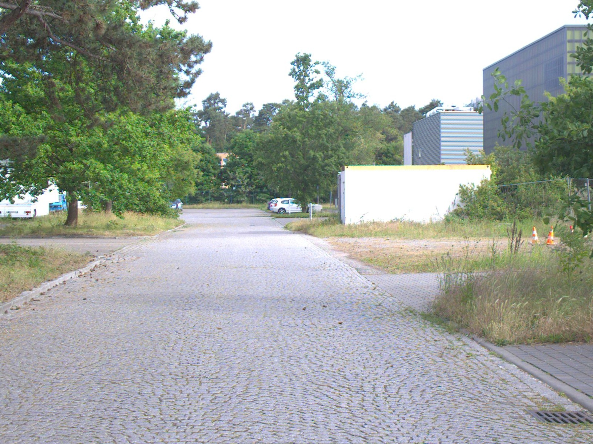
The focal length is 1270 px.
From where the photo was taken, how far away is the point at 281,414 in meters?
9.14

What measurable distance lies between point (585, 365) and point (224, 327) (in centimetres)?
470

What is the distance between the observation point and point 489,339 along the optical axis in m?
14.3

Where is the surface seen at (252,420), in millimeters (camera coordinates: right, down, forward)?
(-299, 1362, 8745)

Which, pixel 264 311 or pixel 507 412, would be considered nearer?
pixel 507 412

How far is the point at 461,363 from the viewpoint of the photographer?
12.2 m

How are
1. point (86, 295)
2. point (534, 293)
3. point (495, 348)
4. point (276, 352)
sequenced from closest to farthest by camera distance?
1. point (276, 352)
2. point (495, 348)
3. point (534, 293)
4. point (86, 295)

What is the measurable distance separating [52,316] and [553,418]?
9.09m

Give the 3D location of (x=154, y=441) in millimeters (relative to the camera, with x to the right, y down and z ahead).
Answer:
(-895, 1379, 8027)

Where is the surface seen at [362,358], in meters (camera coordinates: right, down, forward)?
(0.65, 1.33, 12.43)

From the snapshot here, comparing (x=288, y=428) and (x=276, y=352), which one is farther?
(x=276, y=352)

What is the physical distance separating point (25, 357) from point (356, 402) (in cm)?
424

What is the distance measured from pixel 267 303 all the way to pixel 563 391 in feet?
26.4

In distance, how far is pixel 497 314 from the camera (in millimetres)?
14774

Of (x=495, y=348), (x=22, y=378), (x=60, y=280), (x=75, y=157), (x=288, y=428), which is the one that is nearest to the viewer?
(x=288, y=428)

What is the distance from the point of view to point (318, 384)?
34.7 feet

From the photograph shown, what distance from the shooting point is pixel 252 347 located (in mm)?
13066

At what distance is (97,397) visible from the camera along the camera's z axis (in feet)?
32.5

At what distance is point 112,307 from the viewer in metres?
18.0

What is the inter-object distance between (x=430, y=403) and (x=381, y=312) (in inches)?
289

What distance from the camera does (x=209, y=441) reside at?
26.4 ft

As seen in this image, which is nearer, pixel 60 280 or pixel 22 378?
pixel 22 378

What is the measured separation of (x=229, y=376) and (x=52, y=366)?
1.87 metres
